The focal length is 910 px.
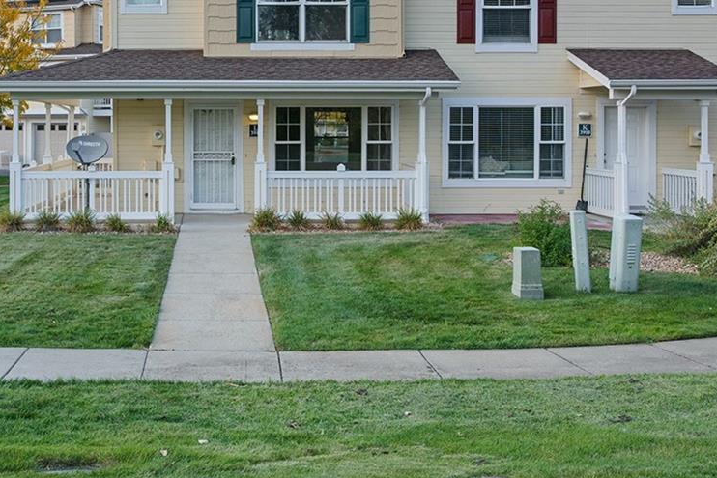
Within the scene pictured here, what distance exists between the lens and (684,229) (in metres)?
13.6

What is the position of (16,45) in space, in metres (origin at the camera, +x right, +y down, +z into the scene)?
(-10.80, -6.08, 27.33)

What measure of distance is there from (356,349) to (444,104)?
10.6 m

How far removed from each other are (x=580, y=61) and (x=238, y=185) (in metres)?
7.04

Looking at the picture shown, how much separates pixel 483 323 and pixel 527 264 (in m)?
1.45

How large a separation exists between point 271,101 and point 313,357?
9.89 m

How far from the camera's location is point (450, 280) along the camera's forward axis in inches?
466

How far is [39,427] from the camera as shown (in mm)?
5959

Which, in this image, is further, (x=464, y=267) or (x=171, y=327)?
(x=464, y=267)

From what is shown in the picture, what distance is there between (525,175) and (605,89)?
2.25 metres

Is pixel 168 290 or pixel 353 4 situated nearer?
pixel 168 290

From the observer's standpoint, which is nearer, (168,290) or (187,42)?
(168,290)

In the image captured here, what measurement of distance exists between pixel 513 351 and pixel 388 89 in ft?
28.4

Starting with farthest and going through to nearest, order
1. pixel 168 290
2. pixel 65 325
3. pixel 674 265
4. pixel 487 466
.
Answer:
pixel 674 265 > pixel 168 290 > pixel 65 325 > pixel 487 466

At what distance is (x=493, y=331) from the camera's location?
9.33 meters

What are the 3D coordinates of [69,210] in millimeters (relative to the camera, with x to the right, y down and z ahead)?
(-5205, -477, 15970)

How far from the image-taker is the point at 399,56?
58.3ft

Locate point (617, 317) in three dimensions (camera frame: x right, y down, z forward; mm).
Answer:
(2603, 760, 10085)

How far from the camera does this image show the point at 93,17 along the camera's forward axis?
110 ft

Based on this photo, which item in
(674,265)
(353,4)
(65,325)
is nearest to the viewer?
(65,325)

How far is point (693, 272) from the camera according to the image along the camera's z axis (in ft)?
41.4

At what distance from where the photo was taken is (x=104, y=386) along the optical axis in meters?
7.03

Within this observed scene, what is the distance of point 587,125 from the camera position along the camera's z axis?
61.9 ft
